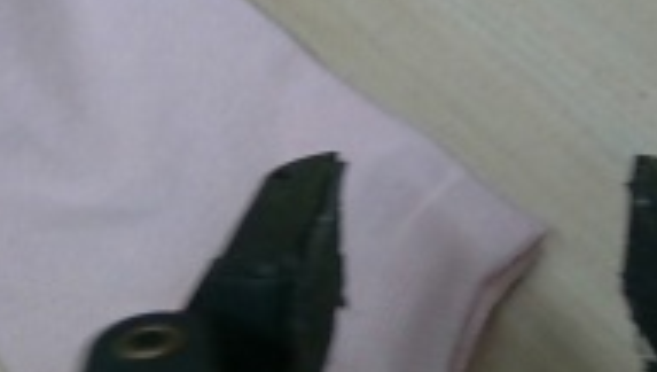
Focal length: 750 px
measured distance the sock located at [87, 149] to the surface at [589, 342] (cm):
10.3
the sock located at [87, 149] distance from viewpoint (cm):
15.6
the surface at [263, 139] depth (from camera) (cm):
14.7
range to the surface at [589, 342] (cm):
12.2
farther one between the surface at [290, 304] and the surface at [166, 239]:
surface at [166, 239]
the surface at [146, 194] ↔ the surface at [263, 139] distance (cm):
2.5
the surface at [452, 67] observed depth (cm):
14.5
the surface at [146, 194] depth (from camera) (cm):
14.8
